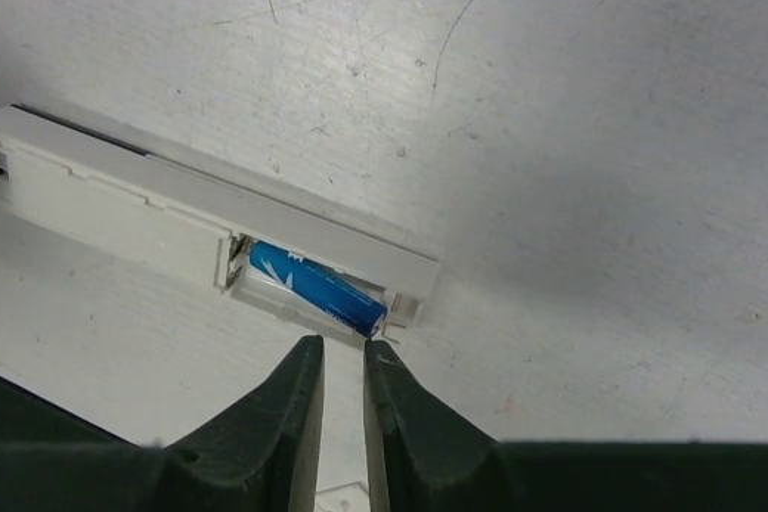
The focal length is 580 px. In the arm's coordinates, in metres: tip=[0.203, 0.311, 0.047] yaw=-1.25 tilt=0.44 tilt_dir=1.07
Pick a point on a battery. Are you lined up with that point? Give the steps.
Battery: pixel (315, 289)
Spot straight below the gripper: (358, 317)
Error right in the image: about -0.013 m
Error up in the image: about 0.005 m
Image right, in the arm's axes = (cos(yaw), sin(yaw)) = (cos(-1.25), sin(-1.25)) = (0.315, -0.949)
Image up, in the arm's axes = (-sin(yaw), cos(yaw)) = (0.949, 0.315)
Move = error right * image right + error up * image up = -0.013 * (0.315, -0.949) + 0.005 * (0.949, 0.315) = (0.001, 0.014) m
Target = tip + move = (0.203, 0.311) + (0.001, 0.014) = (0.204, 0.325) m
Distance to move = sqrt(0.001^2 + 0.014^2) = 0.014 m
Lined up (within 0.02 m)? 0.014 < 0.02, so yes
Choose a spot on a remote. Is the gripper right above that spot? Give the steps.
Remote: pixel (107, 191)
Spot straight below the gripper: (358, 317)
Error right in the image: about -0.079 m
Error up in the image: about 0.026 m
Image right, in the arm's axes = (cos(yaw), sin(yaw)) = (cos(-1.25), sin(-1.25)) = (0.315, -0.949)
Image up, in the arm's axes = (-sin(yaw), cos(yaw)) = (0.949, 0.315)
Move = error right * image right + error up * image up = -0.079 * (0.315, -0.949) + 0.026 * (0.949, 0.315) = (0.000, 0.083) m
Target = tip + move = (0.203, 0.311) + (0.000, 0.083) = (0.203, 0.394) m
Distance to move = sqrt(0.000^2 + 0.083^2) = 0.083 m
Lined up (within 0.02 m)? 0.083 >= 0.02, so no
